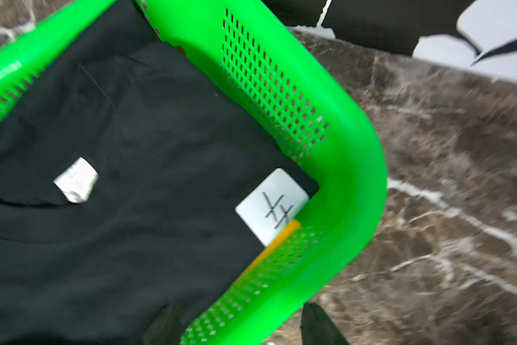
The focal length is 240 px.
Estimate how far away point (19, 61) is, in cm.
17.7
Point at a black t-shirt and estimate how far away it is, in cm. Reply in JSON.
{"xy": [122, 234], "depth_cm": 18.6}
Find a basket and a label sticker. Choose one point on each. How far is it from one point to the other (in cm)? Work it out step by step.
Basket: at (359, 144), depth ≈ 15.6 cm
Label sticker: at (271, 206), depth ≈ 17.5 cm
Gap across the image ≈ 6.8 cm
Depth gap = 17.5 - 15.6 = 1.9 cm
Straight-line distance = √(gap across the image² + depth gap²) = √(6.8² + 1.9²) = 7.1 cm
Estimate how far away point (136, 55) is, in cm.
21.0
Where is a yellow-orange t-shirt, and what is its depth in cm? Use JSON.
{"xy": [271, 246], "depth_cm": 17.8}
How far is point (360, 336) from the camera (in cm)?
21.9
